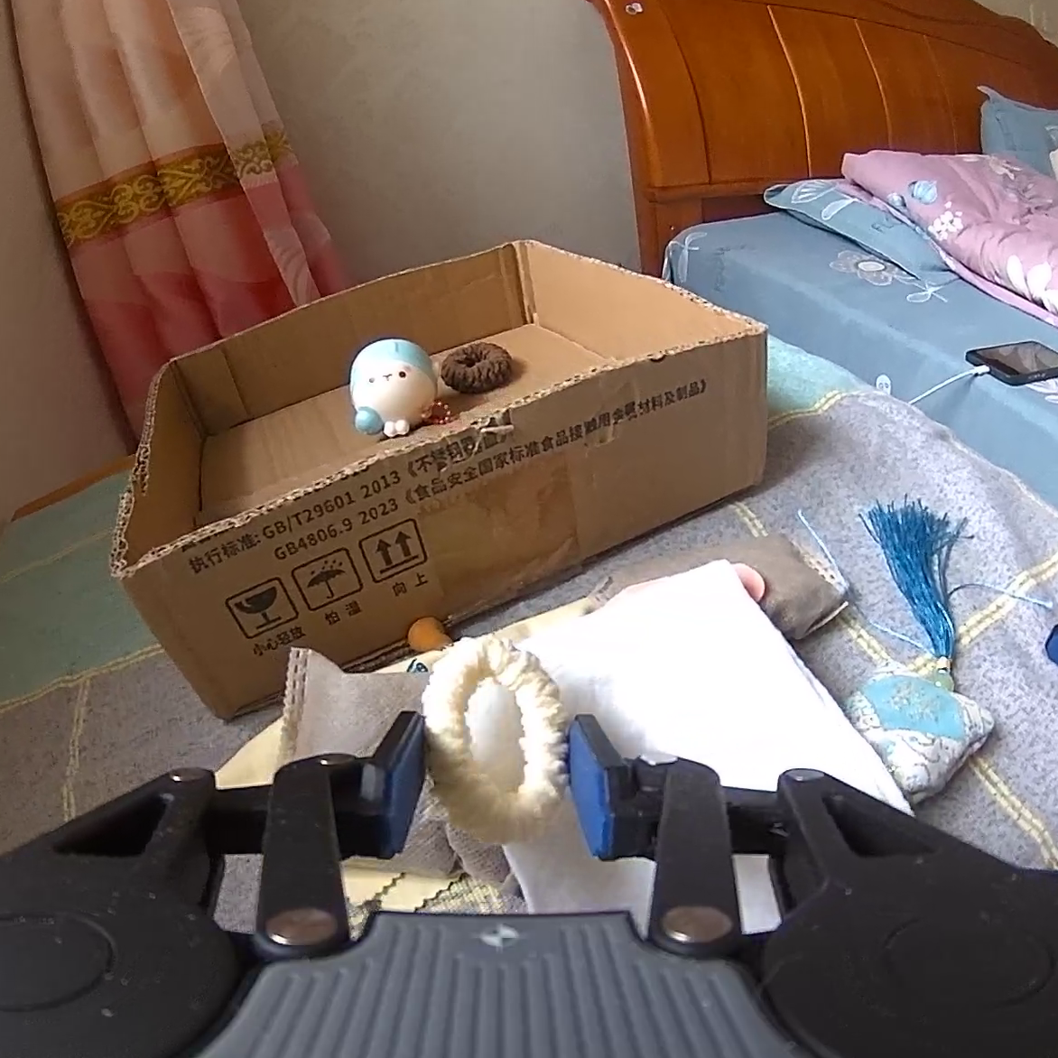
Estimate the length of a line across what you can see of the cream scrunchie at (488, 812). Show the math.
Physical size ≈ 4.5 cm
Opposite edges: (487, 636), (507, 841)
Size in the image = sqrt((507 - 487)^2 + (841 - 636)^2) = 206 px
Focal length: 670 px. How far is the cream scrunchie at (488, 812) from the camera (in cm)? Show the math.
Distance from the camera = focal length * physical size / size in the image = 670 * 4.5 / 206 = 14.6 cm
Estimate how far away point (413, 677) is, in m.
0.185
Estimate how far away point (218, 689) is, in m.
0.220
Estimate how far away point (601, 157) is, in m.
1.130
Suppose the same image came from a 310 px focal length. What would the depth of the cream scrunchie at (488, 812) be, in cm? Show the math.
Distance from the camera = focal length * physical size / size in the image = 310 * 4.5 / 206 = 6.8 cm
